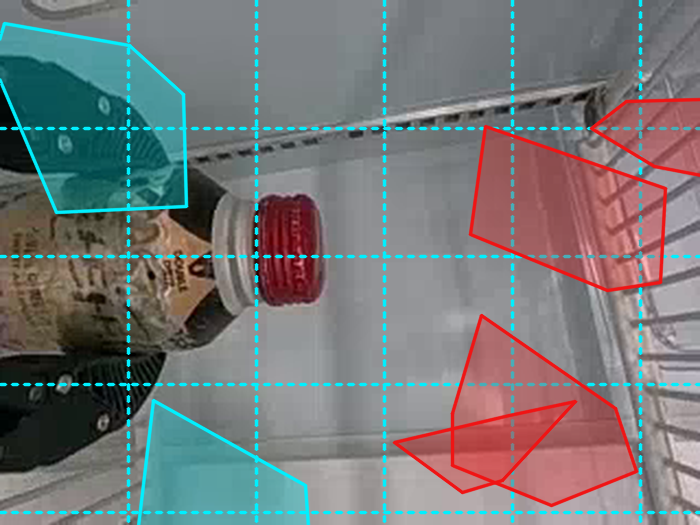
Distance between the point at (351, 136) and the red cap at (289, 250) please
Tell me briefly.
They're about 0.170 m apart.
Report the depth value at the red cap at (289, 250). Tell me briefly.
Looks like 0.138 m.
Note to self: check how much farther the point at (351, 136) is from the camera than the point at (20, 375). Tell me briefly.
0.186 m farther.
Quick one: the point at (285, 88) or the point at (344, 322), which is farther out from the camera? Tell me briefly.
I'd go with the point at (344, 322).
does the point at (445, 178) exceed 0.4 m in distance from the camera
Nope
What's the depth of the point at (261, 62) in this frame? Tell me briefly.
I'd estimate 0.215 m.
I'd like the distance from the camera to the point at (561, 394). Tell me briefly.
Roughly 0.282 m from the viewpoint.
